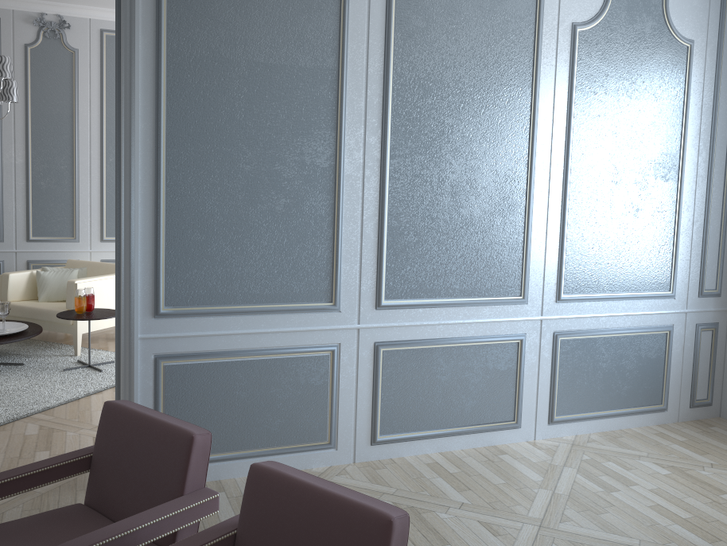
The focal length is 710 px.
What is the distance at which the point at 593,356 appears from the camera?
385cm

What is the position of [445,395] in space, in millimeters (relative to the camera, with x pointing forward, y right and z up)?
(3537, 408, -613)

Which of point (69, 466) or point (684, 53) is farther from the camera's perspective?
point (684, 53)

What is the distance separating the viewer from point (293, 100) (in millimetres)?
3070

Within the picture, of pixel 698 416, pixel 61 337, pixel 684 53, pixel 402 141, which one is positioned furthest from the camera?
pixel 61 337

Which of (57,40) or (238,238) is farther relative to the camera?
(57,40)

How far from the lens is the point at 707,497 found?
123 inches

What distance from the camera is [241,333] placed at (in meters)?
3.11

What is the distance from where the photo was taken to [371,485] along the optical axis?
3152 millimetres

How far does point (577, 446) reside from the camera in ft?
12.2

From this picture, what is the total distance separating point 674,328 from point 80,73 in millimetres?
5091

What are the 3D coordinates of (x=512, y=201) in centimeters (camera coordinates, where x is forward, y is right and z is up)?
(354, 75, 36)

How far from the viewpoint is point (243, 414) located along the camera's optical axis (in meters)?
3.17

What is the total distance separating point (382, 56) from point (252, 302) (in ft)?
4.12

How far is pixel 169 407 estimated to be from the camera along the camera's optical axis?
3048 mm

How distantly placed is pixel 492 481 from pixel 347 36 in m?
2.11

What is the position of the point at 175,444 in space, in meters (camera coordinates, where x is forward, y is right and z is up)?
(1.99, -0.52, -0.48)

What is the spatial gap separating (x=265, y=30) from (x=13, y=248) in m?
4.06

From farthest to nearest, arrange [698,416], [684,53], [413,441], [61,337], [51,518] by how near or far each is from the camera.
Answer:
[61,337]
[698,416]
[684,53]
[413,441]
[51,518]

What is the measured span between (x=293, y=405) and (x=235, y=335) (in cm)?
43

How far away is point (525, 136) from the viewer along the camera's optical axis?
139 inches

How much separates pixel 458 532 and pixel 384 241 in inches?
51.1

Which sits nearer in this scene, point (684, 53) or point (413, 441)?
point (413, 441)
